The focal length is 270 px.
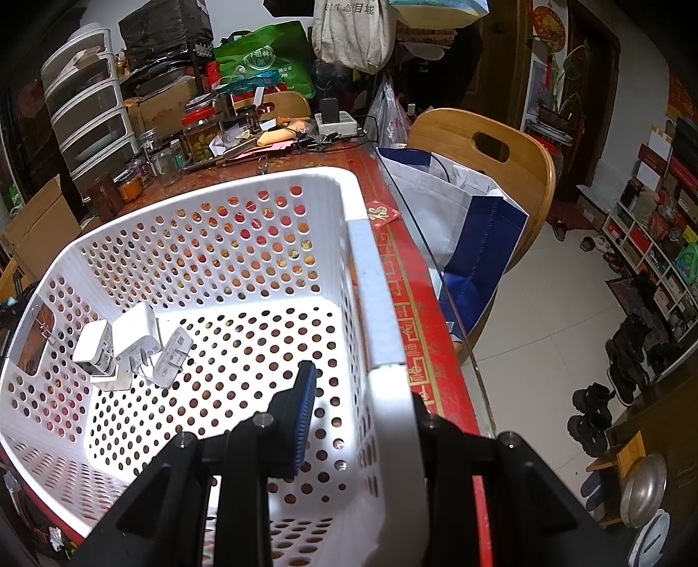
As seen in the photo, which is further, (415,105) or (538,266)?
(538,266)

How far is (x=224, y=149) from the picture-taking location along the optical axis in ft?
1.73

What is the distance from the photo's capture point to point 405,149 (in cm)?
52.4

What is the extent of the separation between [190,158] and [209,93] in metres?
0.18

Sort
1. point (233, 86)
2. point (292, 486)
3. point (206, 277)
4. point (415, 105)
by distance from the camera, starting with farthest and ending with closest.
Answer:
1. point (233, 86)
2. point (415, 105)
3. point (206, 277)
4. point (292, 486)

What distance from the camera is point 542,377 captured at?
36.06 inches

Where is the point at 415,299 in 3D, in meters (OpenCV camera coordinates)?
(0.067, -0.001, 0.250)

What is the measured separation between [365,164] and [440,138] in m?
0.23

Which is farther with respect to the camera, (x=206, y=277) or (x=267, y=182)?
(x=206, y=277)

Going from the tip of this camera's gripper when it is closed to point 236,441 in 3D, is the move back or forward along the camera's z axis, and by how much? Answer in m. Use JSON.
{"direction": "back", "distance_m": 0.063}

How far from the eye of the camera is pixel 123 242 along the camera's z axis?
0.18 m

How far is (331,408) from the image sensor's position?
17.7 cm

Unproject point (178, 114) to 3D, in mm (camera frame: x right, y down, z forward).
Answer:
(-653, -728, 702)

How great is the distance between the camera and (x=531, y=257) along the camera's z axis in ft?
4.55

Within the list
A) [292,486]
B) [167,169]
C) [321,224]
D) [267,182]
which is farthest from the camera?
[167,169]

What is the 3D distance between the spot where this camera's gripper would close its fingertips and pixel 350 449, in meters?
0.07

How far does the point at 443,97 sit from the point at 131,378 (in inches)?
42.39

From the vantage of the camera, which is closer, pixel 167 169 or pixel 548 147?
pixel 167 169

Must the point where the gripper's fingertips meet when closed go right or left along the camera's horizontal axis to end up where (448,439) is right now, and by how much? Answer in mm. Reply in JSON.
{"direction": "right", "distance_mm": 29}

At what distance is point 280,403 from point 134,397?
0.20m

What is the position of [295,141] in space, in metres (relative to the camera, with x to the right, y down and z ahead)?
(-0.113, -0.354, 0.515)

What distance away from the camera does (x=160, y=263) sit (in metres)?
0.20

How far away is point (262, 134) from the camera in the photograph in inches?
20.17

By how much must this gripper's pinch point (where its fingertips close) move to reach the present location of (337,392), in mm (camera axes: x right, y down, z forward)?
(-7, 29, 54)

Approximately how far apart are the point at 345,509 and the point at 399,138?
2.740 feet

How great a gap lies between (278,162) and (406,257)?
376 millimetres

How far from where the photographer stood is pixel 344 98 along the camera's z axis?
85.5 centimetres
